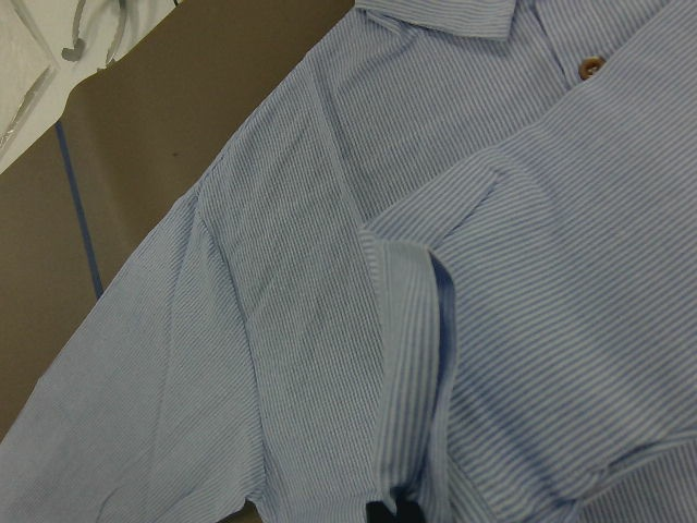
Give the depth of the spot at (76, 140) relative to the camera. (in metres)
0.459m

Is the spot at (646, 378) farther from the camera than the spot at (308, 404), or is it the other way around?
the spot at (308, 404)

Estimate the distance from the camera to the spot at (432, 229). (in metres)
0.251m

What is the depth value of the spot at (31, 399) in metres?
0.454m

